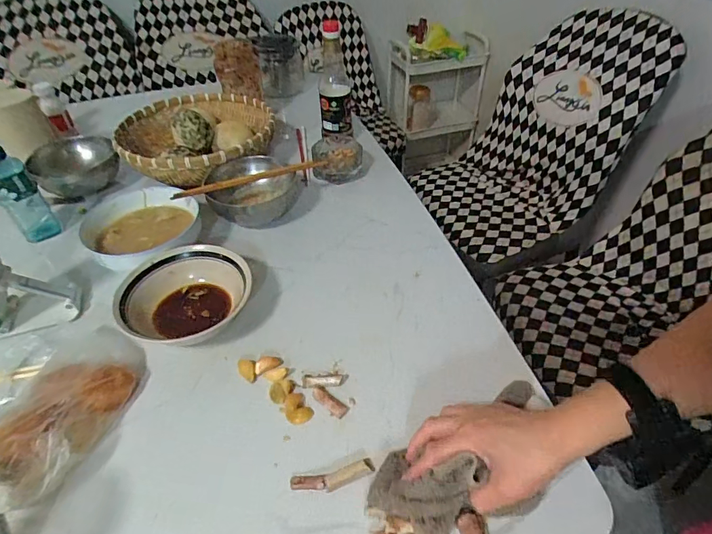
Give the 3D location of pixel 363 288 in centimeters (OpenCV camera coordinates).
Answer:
(1.0, 3.1, 64.2)

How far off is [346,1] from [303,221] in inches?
45.71

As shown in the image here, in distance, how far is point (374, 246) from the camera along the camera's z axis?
0.713 m

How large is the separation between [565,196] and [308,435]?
0.996 metres

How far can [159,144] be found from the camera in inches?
36.58

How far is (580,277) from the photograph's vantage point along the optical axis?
1043 millimetres

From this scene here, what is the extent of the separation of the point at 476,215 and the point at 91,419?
1.021 m

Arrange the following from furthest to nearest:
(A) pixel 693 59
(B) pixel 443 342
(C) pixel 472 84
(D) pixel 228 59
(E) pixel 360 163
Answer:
1. (C) pixel 472 84
2. (A) pixel 693 59
3. (D) pixel 228 59
4. (E) pixel 360 163
5. (B) pixel 443 342

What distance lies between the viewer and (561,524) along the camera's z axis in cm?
40.8

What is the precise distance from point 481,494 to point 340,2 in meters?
1.642

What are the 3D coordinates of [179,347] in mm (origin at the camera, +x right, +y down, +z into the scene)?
(-225, 102, 563)

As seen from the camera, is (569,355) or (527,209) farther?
(527,209)

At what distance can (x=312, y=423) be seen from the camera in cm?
49.5

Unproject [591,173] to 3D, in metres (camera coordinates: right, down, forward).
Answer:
(0.590, -0.235, 1.107)

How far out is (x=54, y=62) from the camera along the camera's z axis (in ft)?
4.484

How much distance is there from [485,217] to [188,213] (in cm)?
81.5

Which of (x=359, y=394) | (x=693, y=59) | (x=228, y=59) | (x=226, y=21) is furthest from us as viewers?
(x=226, y=21)

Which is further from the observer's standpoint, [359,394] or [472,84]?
[472,84]

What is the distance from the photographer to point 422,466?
1.342 ft

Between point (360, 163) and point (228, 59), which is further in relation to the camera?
point (228, 59)

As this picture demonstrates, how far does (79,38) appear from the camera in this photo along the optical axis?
1363mm

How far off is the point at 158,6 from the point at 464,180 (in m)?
1.105

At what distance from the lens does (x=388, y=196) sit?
822mm
